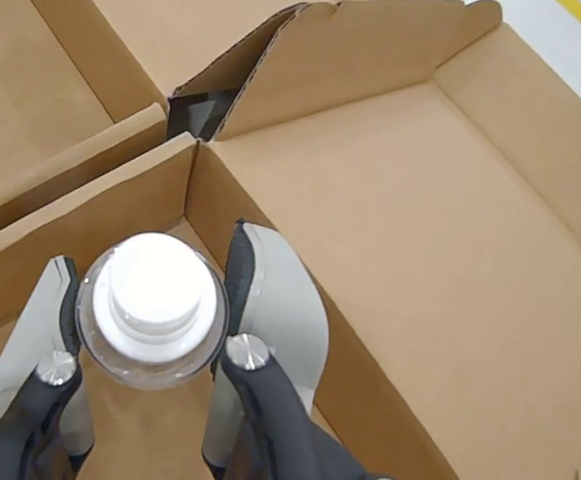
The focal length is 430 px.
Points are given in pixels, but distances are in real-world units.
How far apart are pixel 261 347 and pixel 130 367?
32mm

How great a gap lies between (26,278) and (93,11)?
5.16 inches

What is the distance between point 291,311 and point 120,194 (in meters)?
0.096

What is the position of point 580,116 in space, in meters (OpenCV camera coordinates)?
(0.181, -0.078, 0.317)

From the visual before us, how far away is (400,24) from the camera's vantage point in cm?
22.5

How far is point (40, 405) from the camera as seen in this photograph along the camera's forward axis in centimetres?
6.9

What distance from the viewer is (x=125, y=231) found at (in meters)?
0.189

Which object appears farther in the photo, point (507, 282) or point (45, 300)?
point (507, 282)

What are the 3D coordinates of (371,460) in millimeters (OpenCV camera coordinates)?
(35, 99, 197)

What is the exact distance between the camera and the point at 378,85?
254mm

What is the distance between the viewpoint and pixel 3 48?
0.762ft

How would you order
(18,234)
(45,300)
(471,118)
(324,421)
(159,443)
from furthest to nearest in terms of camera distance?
1. (471,118)
2. (324,421)
3. (159,443)
4. (18,234)
5. (45,300)

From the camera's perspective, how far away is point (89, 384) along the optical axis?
0.184 m

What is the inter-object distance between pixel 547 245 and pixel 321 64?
176 mm

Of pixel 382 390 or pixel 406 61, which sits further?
pixel 406 61

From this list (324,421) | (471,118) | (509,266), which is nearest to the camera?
(324,421)

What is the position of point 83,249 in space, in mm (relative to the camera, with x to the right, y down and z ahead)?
(-94, 4, 176)

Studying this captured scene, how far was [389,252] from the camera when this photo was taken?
0.637ft

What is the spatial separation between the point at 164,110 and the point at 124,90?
45mm

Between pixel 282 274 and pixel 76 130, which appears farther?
pixel 76 130

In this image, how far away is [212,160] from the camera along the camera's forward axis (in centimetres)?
17.4

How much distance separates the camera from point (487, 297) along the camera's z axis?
0.217 meters

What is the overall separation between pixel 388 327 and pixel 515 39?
0.249m
